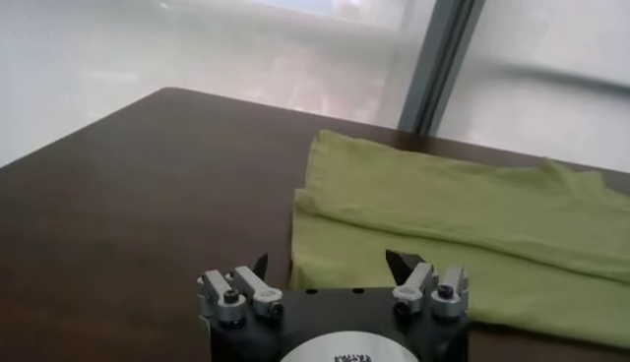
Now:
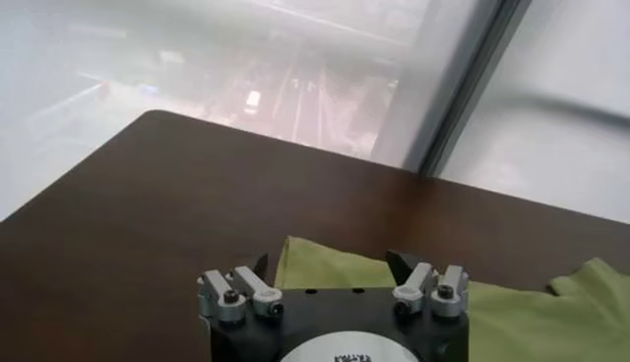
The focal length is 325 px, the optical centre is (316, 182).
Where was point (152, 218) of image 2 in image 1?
[169, 148]
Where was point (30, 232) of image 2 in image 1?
[70, 152]
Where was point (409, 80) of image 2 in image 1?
[393, 56]
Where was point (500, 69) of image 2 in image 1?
[475, 40]
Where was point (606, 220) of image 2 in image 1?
[586, 165]
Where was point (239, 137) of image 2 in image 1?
[242, 104]
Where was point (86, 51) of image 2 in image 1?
[105, 49]
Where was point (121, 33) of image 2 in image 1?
[136, 31]
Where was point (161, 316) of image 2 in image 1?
[181, 201]
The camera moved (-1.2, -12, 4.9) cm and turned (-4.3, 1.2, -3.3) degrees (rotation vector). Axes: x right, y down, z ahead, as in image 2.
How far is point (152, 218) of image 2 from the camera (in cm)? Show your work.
Same point in image 1: (169, 148)
Lens distortion: small
Corrected for the turn = (169, 148) rotated by (4.3, -1.2, 3.3) degrees = (162, 114)
Shift in y = 114 - 218 = -104 px
Pixels from centre = 114 - 182 = -68 px
Depth = (focal length * move down - pixels from centre * move ahead) / shift = (325 * (-12) - (-68) * 4.9) / (-104) = (-3900 - (-333.2)) / (-104) = -3566.8 / (-104) = 34.3 cm
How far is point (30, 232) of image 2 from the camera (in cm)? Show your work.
Same point in image 1: (70, 152)
Lens distortion: small
Corrected for the turn = (70, 152) rotated by (4.3, -1.2, 3.3) degrees = (59, 112)
Shift in y = 112 - 232 = -120 px
Pixels from centre = 112 - 182 = -70 px
Depth = (focal length * move down - pixels from centre * move ahead) / shift = (325 * (-12) - (-70) * 4.9) / (-120) = (-3900 - (-343)) / (-120) = -3557 / (-120) = 29.6 cm
